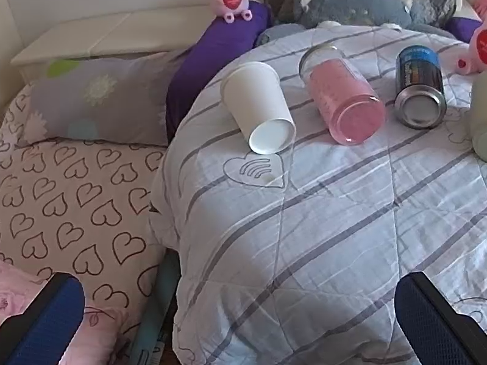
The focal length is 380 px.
the white paper cup @ (253,97) how wide
(Unit: inches) Answer in JSON. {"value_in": 2.3}
Which of these is closer to the viewer: the dark metal can @ (419,106) or the pink rabbit toy @ (230,1)? Answer in JSON. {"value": "dark metal can"}
What's your best estimate of how long the white paper cup @ (253,97) is, in inches? Answer in JSON. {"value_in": 4.2}
